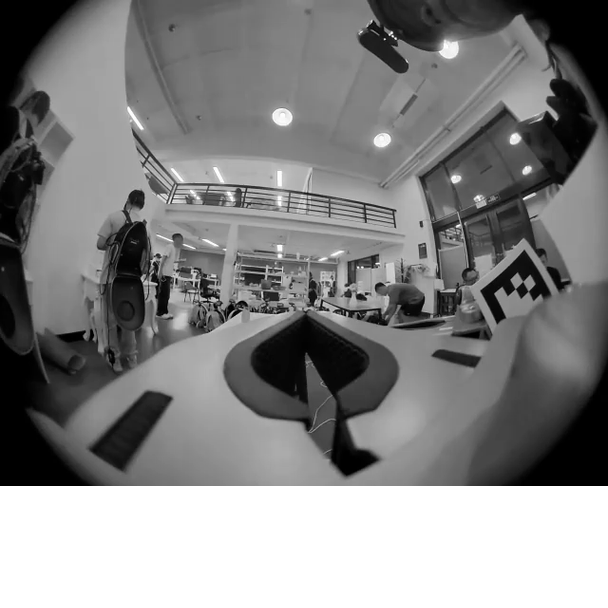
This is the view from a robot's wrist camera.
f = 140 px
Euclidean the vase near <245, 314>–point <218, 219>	3.36 m
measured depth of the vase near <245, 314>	0.83 m
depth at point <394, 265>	4.14 m
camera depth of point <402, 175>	4.04 m
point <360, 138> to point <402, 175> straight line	1.88 m
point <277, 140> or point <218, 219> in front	point <218, 219>
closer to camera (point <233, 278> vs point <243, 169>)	point <233, 278>
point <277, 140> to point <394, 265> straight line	5.62 m
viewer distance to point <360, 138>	3.97 m
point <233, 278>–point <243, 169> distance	4.76 m
